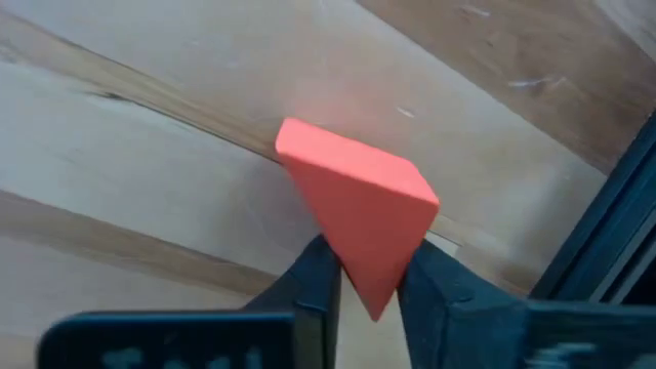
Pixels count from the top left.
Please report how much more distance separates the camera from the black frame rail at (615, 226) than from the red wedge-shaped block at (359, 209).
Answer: That's about 53 millimetres.
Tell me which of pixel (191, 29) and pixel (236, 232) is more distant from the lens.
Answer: That's pixel (236, 232).
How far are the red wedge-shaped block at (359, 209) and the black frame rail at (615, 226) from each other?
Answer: Looks like 122 millimetres.
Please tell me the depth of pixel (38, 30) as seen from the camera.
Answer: Depth: 78 millimetres.
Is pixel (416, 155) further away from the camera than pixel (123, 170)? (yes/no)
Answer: yes
